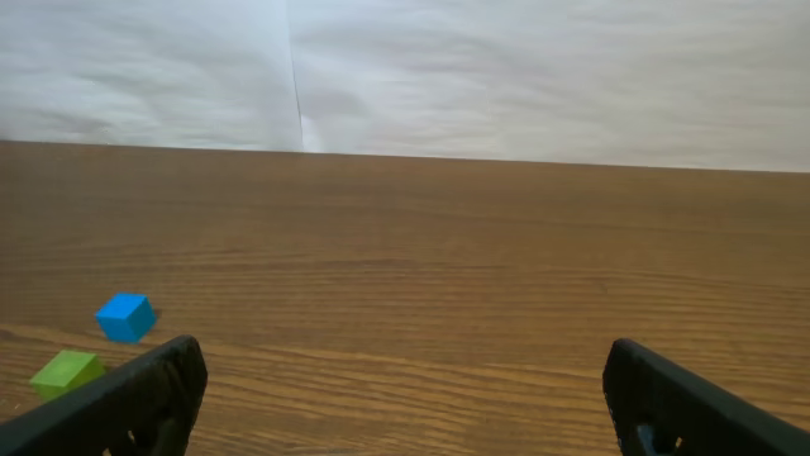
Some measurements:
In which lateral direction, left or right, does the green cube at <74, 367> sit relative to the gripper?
left

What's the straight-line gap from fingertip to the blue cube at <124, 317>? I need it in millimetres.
307 millimetres

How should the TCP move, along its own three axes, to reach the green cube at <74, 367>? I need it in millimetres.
left 220 millimetres; down 134 millimetres; forward 120 millimetres

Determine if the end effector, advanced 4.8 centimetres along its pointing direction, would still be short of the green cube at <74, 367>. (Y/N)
Y

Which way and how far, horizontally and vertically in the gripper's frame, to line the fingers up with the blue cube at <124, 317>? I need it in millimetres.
left 217 millimetres; down 133 millimetres

